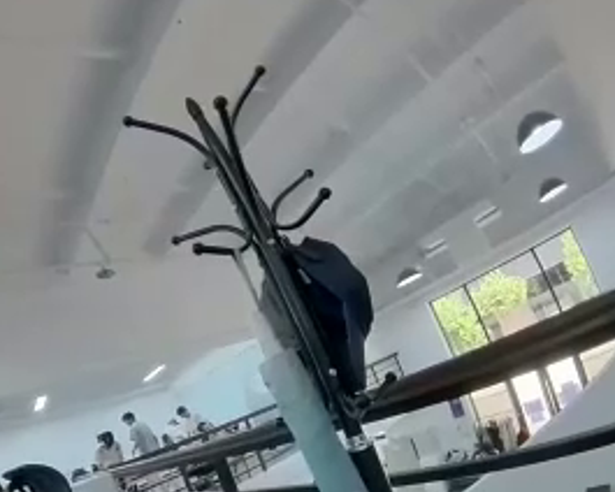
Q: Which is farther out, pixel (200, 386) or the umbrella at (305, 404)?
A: pixel (200, 386)
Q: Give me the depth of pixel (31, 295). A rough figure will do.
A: roughly 313 centimeters
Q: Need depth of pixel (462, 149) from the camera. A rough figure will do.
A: roughly 496 centimeters
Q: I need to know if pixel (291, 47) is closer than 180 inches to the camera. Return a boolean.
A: true
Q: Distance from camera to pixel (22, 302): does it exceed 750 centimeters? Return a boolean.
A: false
